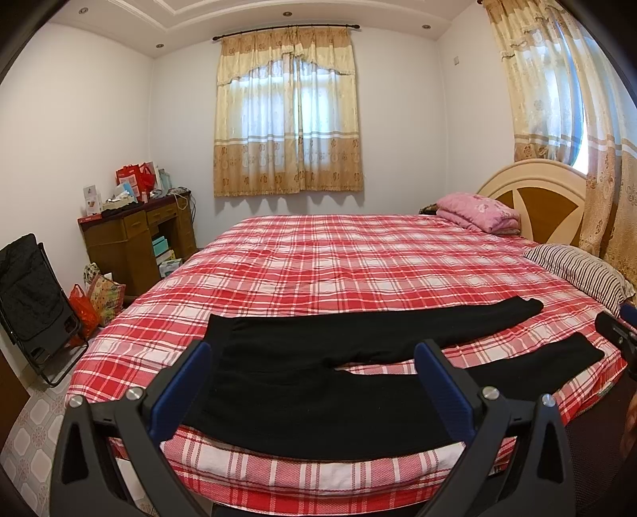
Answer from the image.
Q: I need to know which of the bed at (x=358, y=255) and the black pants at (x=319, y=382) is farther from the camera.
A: The bed
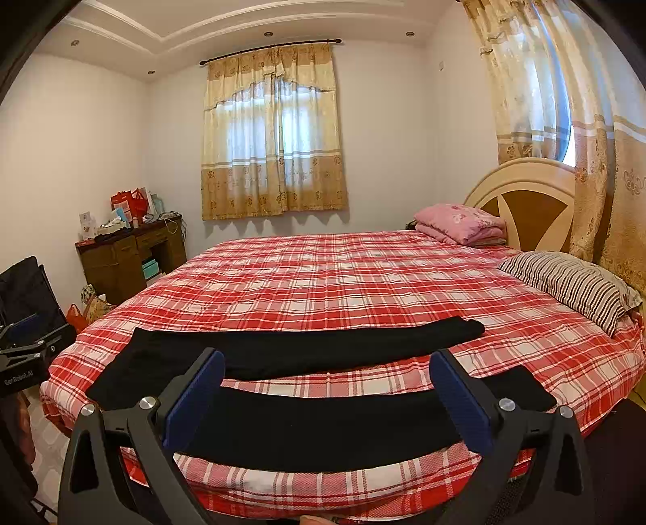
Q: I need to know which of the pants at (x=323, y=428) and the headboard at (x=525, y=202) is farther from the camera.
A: The headboard
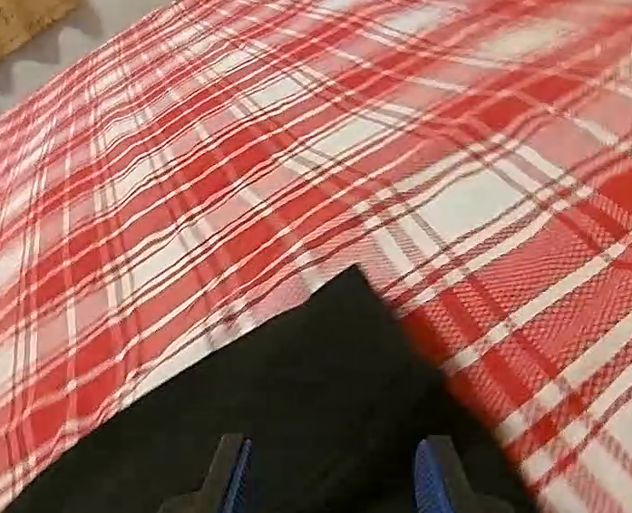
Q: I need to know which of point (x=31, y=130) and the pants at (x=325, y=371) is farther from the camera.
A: Point (x=31, y=130)
